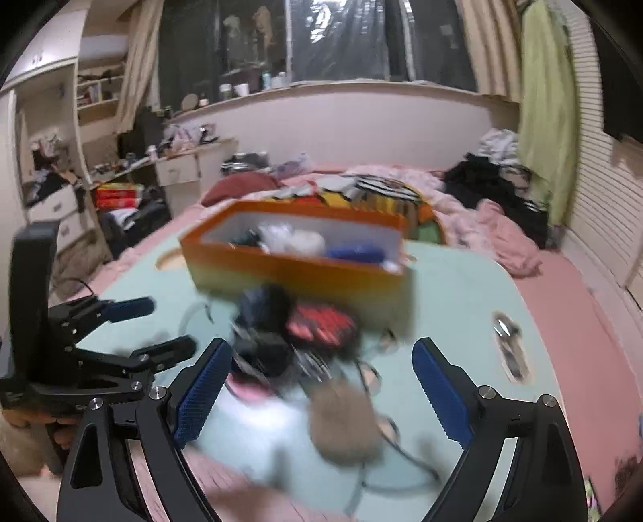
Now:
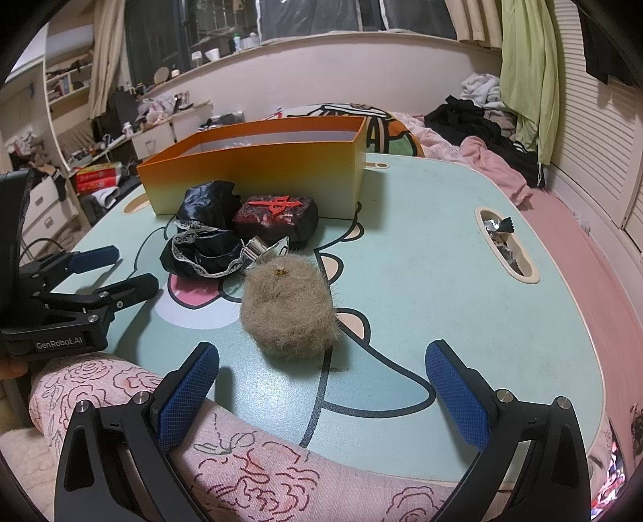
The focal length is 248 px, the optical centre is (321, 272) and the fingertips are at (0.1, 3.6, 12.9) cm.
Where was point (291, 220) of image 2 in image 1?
[339, 340]
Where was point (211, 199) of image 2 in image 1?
[266, 307]
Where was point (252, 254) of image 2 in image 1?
[307, 367]
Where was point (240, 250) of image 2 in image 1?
[293, 358]
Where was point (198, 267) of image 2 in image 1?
[258, 373]
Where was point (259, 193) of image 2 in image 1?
[306, 298]
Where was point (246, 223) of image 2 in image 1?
[300, 337]
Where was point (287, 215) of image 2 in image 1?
[336, 334]
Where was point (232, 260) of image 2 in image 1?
[286, 367]
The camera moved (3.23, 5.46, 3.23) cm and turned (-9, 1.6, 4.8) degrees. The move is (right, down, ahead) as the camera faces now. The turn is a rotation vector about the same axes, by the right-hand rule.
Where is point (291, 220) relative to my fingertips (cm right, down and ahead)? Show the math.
Match in image 1: (339, 340)
Lens distortion: small
Corrected for the turn = (339, 340) rotated by (9, -1.6, -4.8) degrees = (335, 298)
Parallax in y = 298 − 220 = 78 px
Pixels from centre = 298 − 272 = 26 px
Depth = (focal length × move down − pixels from centre × move ahead) / parallax = (248 × 5.46 − 26 × 3.23) / 78 = (1354.08 − 83.98) / 78 = 1270.1 / 78 = 16.3 cm
Right of the camera = (x − centre x) × depth / focal length = (291 − 321) × 16.3 / 248 = -2.0 cm
Down from the camera = (y − centre y) × depth / focal length = (220 − 272) × 16.3 / 248 = -3.4 cm
From the fingertips = (right, down, depth) − fingertips = (-2.0, -3.4, 16.3) − (0.1, 3.6, 12.9) = (-2.1, -7.0, 3.4) cm
Would the fingertips close on that exact spot? no
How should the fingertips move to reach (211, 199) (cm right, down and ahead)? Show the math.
Match in image 1: (266, 307)
Lens distortion: too large to triangulate
Depth ≈ 16.4 cm
Right of the camera ≈ -8.1 cm
Down from the camera ≈ -5.4 cm
From the fingertips = (right, down, depth) − fingertips = (-8.1, -5.4, 16.4) − (0.1, 3.6, 12.9) = (-8.2, -9.0, 3.5) cm
Would the fingertips close on that exact spot? no
